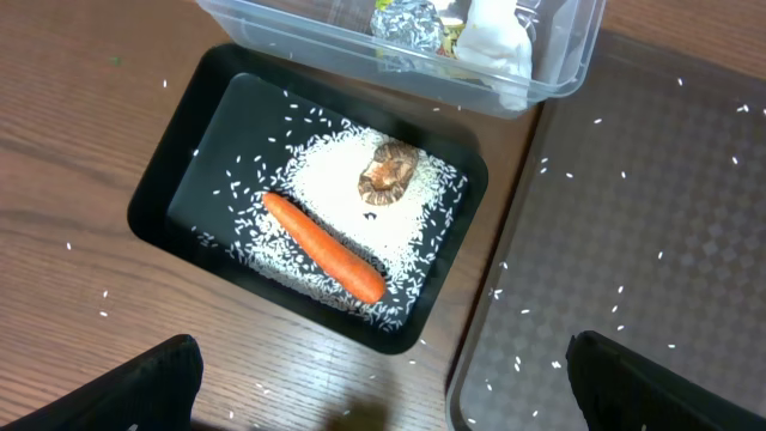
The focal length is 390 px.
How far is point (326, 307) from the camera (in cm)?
35.9
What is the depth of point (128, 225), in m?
0.343
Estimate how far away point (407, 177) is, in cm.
35.3
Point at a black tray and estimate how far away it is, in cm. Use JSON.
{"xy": [230, 61], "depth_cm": 36.3}
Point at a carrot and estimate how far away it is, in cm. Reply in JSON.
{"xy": [341, 263], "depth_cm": 33.8}
